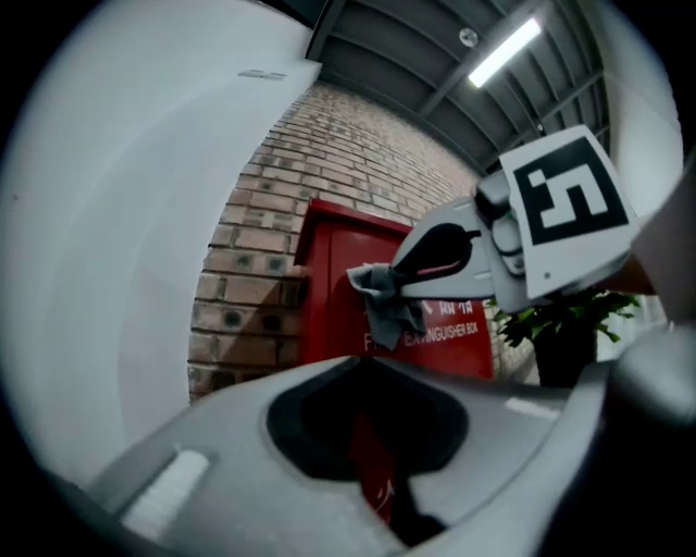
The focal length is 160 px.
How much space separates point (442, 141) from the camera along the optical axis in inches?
67.58

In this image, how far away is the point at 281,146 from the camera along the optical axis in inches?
18.40

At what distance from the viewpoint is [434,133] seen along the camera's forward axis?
5.384 ft

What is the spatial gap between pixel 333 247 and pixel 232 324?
0.846ft

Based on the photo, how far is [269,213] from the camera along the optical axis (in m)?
0.369

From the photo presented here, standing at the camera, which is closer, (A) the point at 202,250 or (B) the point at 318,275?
(B) the point at 318,275

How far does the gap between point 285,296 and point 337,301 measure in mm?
212

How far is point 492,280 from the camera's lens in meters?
0.098

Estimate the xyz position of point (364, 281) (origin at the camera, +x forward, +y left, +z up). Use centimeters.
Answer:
(16.1, -1.0, -0.5)

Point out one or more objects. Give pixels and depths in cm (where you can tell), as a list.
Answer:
- cloth (386, 305): 16.3 cm
- potted plant (555, 337)

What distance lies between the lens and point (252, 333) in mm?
275

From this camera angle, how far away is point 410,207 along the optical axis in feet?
2.099

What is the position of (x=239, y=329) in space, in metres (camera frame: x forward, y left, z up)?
(0.267, 0.219, -0.101)

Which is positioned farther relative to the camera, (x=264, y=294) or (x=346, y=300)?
(x=264, y=294)

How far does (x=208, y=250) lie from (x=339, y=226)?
0.310 meters

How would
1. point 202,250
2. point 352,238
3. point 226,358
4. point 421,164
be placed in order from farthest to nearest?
1. point 421,164
2. point 202,250
3. point 226,358
4. point 352,238

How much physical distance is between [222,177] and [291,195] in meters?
0.186

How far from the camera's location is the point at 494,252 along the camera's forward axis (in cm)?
9.6
